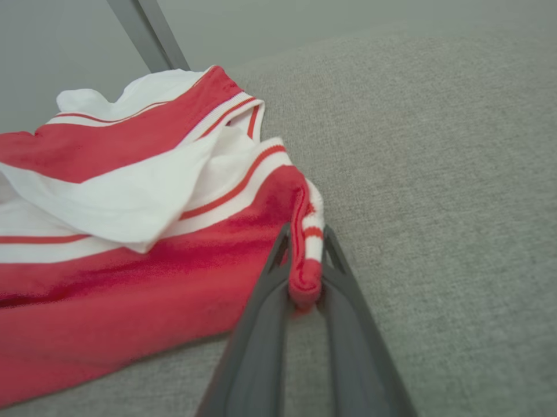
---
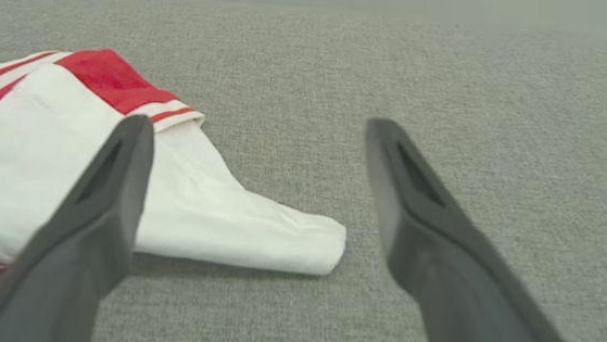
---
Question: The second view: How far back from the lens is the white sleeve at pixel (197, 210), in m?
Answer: ~0.189 m.

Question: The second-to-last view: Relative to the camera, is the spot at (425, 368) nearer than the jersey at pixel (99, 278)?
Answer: Yes.

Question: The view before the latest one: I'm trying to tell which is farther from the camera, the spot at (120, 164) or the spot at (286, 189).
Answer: The spot at (120, 164).

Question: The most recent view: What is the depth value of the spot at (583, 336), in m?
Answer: ~0.202 m.

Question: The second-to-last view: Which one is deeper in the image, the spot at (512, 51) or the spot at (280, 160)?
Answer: The spot at (512, 51).

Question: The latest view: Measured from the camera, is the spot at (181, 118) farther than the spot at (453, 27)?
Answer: No.

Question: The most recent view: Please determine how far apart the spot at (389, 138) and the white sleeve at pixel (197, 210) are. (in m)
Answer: ~0.104 m.

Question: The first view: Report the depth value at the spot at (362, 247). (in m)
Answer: ~0.110 m.

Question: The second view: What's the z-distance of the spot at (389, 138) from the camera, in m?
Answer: ~0.102 m.

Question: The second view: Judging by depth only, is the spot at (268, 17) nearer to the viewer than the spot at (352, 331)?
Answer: No.

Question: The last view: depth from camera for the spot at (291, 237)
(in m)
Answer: ~0.192 m.

